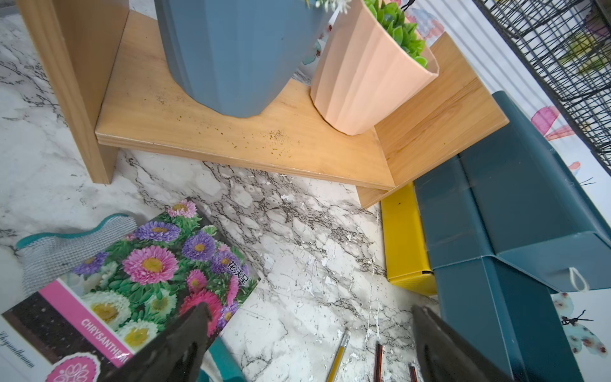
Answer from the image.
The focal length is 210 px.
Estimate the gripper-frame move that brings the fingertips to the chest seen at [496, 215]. right: 8.2 inches, down: 1.5 inches and forward: 5.5 inches
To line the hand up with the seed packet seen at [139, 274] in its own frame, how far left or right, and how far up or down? left: 5.3 inches and down: 1.7 inches
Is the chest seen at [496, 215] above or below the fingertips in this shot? above
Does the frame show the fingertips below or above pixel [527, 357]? above
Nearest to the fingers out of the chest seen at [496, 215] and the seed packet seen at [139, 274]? the seed packet
